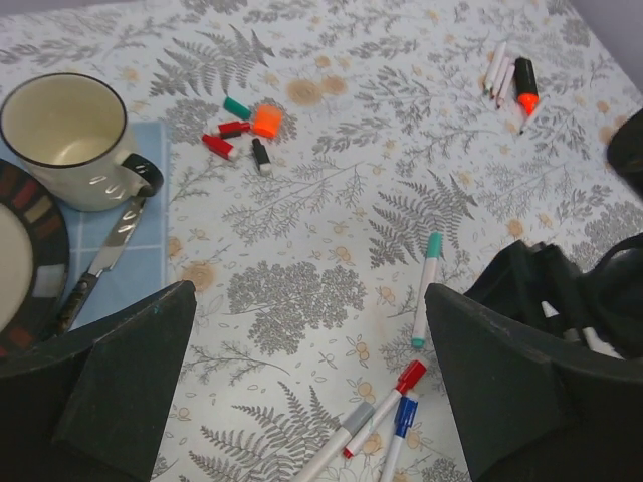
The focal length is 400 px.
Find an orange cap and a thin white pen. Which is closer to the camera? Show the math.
Orange cap: pixel (268, 115), depth ≈ 42.6 cm
Thin white pen: pixel (512, 67), depth ≈ 53.8 cm
Comparison: 42.6 < 53.8
Closer to the camera: orange cap
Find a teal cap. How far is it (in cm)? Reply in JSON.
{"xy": [434, 246], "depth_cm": 41.2}
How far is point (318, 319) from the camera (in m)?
0.369
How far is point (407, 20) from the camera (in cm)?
54.4
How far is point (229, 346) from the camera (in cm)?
34.6
